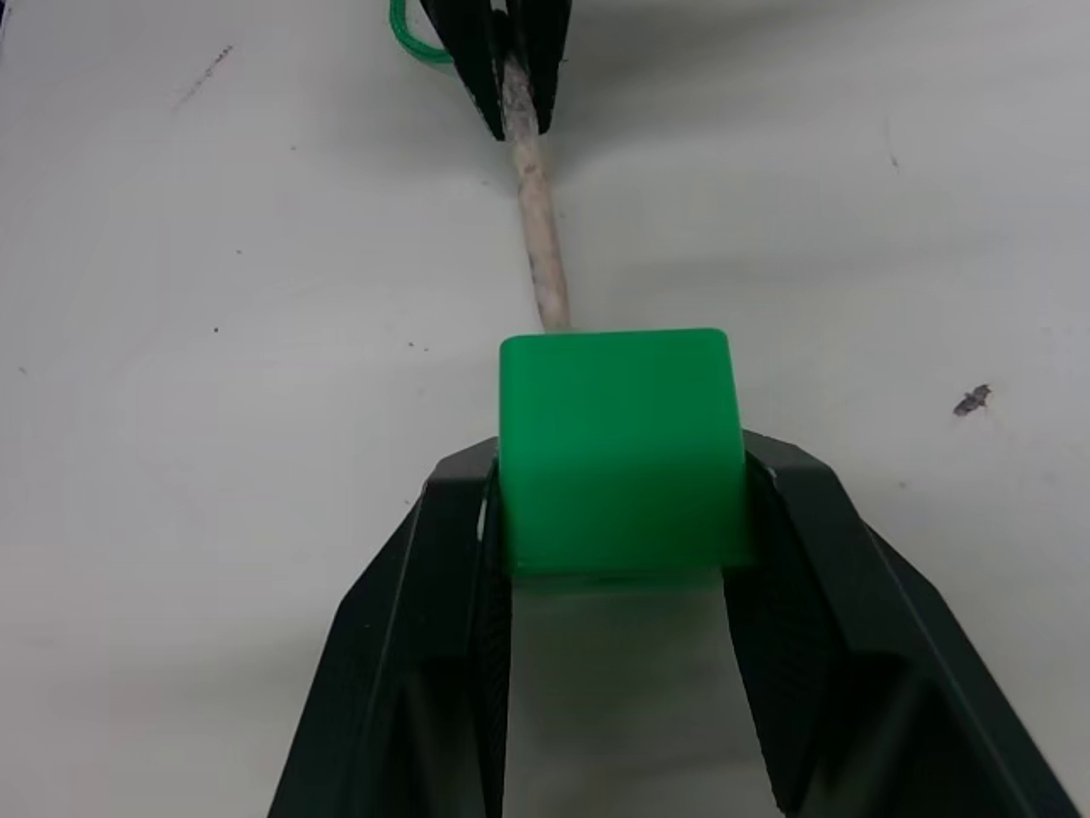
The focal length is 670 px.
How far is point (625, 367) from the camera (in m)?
0.078
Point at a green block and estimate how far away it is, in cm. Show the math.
Location: (622, 455)
Endpoints: (499, 458), (744, 449)
Size in the image = √((744 - 499)² + (458 - 449)²) = 245 px
Actual size ≈ 2.7 cm
Distance = focal length × actual size / size in the image = 670 × 2.7 / 245 = 7.4 cm
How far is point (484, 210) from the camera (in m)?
0.116
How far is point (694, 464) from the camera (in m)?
0.073
